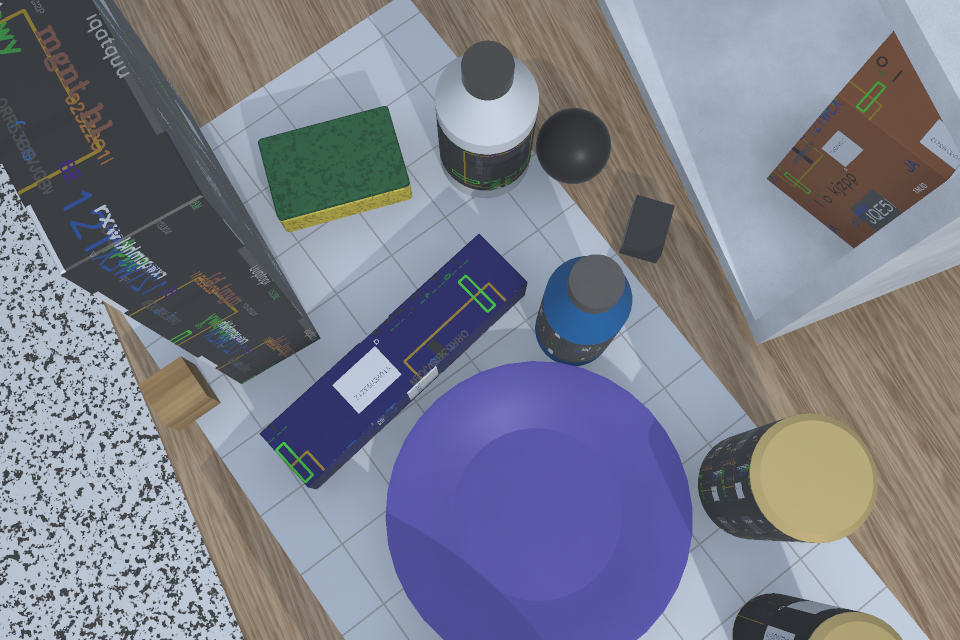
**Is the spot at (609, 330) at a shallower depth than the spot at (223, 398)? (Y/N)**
Y

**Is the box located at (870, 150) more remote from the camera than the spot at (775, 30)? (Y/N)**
N

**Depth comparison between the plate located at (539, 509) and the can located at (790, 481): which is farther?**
the plate

